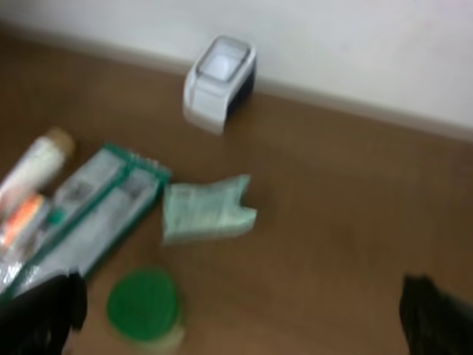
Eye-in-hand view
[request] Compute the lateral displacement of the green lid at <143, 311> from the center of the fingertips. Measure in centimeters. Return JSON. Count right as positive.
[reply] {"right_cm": -8.5}
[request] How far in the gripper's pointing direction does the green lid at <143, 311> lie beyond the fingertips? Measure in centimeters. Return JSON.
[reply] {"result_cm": 14.5}
